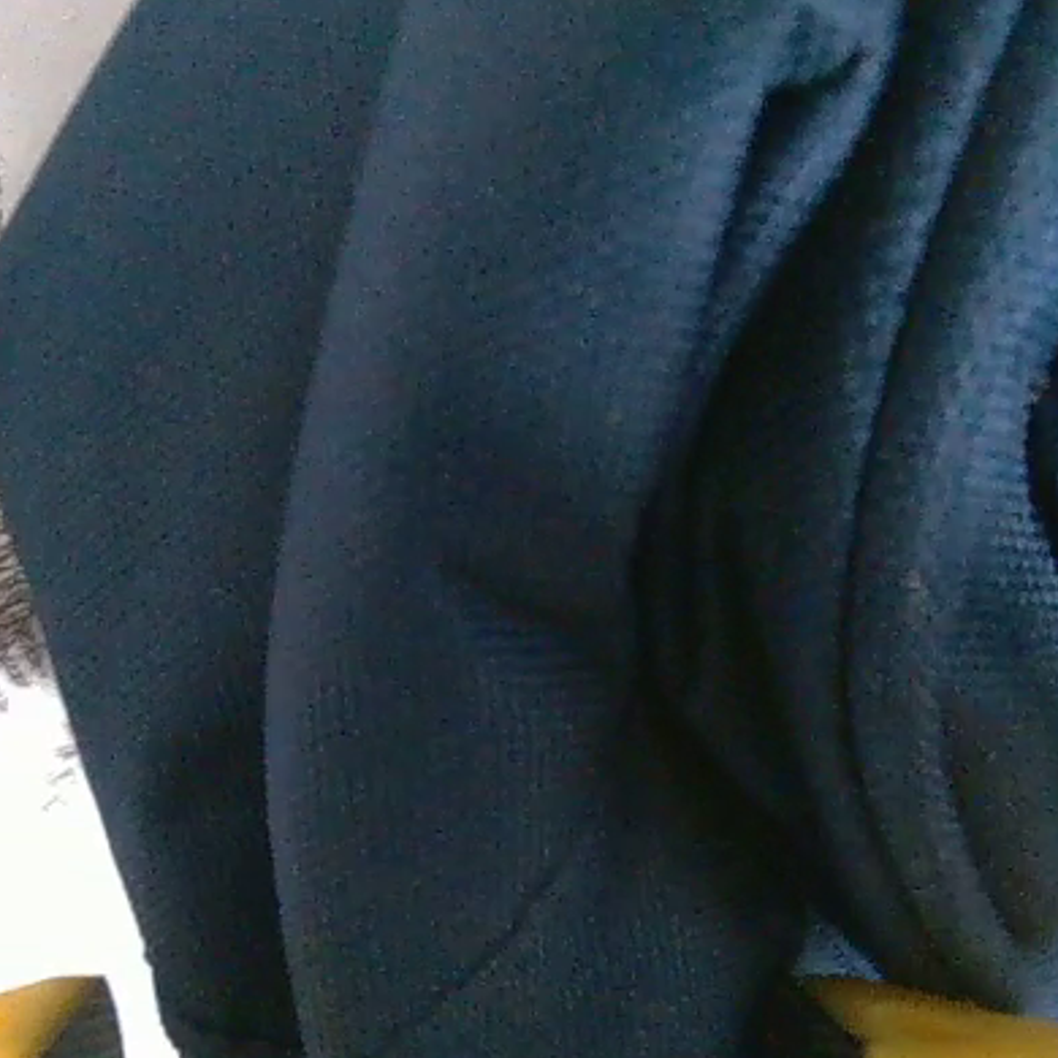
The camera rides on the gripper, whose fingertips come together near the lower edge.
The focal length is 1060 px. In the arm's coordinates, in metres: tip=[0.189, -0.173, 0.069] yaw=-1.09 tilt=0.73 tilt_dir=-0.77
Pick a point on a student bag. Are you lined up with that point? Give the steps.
Student bag: pixel (595, 524)
Spot straight below the gripper: (461, 1020)
Error right in the image ~ 0.001 m
Error up in the image ~ 0.045 m
Image right, in the arm's axes = (cos(yaw), sin(yaw)) = (cos(-1.09), sin(-1.09)) = (0.462, -0.887)
Image up, in the arm's axes = (-sin(yaw), cos(yaw)) = (0.887, 0.462)
Move = error right * image right + error up * image up = 0.001 * (0.462, -0.887) + 0.045 * (0.887, 0.462) = (0.040, 0.020) m
Target = tip + move = (0.189, -0.173) + (0.040, 0.020) = (0.229, -0.153) m
Length of the move = sqrt(0.040**2 + 0.020**2) = 0.045 m
Lined up (within 0.02 m)? 0.045 >= 0.02, so no
